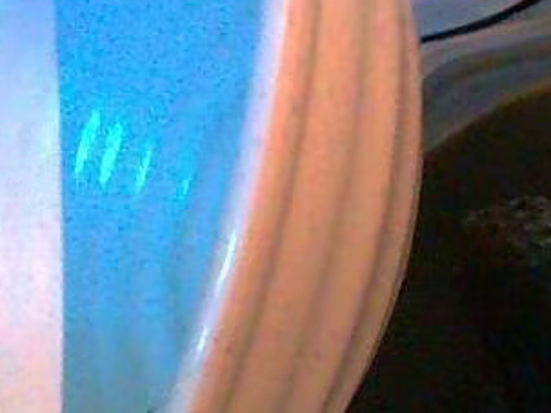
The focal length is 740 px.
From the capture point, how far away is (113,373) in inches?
7.17

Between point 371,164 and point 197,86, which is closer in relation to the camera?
point 371,164

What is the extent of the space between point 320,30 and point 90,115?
142 mm

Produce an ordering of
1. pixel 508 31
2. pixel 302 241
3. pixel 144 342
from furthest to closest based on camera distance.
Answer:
pixel 508 31, pixel 144 342, pixel 302 241

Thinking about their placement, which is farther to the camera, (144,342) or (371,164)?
(144,342)

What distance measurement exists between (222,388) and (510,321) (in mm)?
41

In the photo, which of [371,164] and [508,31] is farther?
[508,31]

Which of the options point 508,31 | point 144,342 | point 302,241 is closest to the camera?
point 302,241

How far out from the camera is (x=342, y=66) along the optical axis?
74 millimetres

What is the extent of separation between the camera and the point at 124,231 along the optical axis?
191 millimetres

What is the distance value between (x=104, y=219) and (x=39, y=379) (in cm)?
4.5

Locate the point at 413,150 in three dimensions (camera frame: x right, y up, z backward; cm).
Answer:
(1.6, 0.7, -9.2)

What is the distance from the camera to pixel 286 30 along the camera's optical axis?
0.220 feet

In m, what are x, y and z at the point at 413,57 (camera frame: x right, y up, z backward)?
(0.017, 0.018, -0.092)

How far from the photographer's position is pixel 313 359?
79 mm

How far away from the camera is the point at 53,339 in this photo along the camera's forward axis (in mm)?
188

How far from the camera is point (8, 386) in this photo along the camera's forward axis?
185 millimetres

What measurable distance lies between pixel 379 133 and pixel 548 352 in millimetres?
30

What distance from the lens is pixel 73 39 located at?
19.7 cm

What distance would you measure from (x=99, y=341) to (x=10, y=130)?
0.067 m

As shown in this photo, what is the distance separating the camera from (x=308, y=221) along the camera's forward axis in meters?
0.072

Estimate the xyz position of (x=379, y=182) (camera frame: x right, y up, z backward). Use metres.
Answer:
(0.011, 0.003, -0.081)
